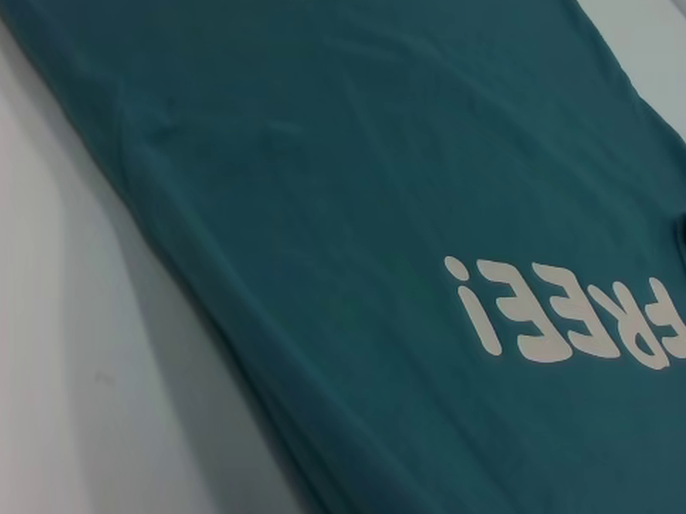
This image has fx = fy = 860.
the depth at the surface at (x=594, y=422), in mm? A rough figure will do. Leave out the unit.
351
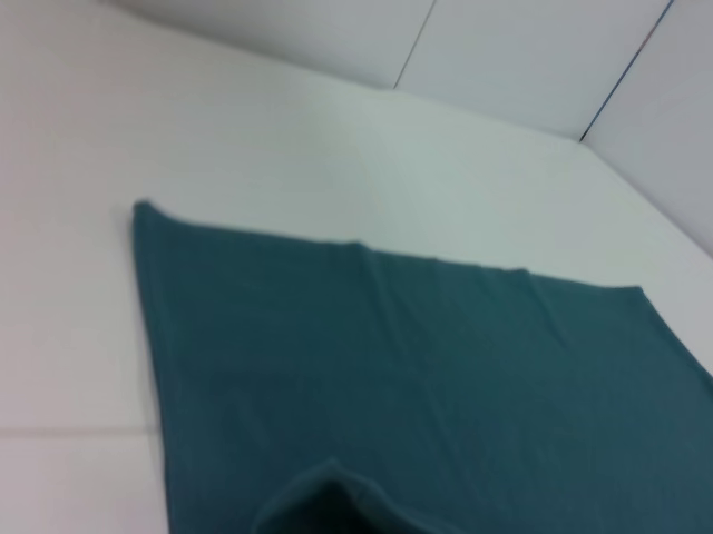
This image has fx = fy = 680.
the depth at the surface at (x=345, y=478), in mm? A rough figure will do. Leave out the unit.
367
